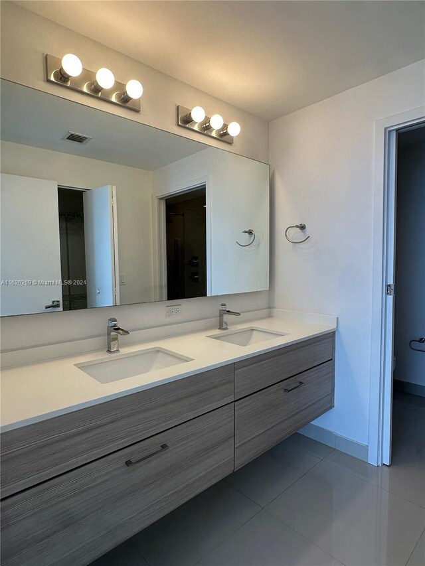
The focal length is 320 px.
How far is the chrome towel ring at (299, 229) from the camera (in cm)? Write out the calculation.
Edge pixels: (284, 235), (309, 235)
Actual size ≈ 17.7 cm
Size in the image = 309 - 284 = 25 px
Distance from the camera = focal length · actual size / size in the image = 320 · 17.7 / 25 = 226.6 cm
